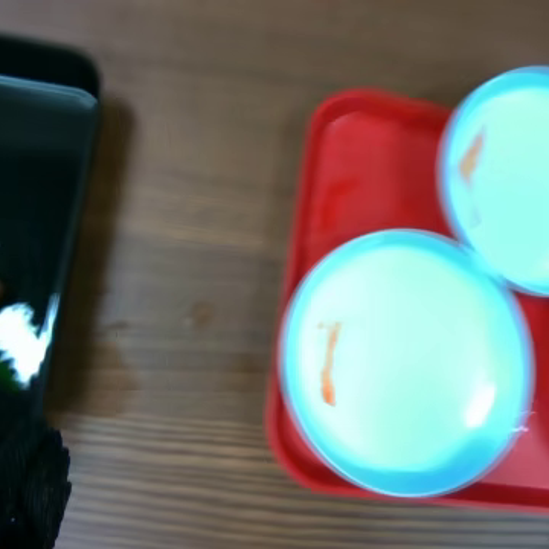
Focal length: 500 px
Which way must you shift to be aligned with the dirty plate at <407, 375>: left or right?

right

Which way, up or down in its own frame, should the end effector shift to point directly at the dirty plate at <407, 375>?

down

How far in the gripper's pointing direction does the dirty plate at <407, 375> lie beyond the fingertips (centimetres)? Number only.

22.3

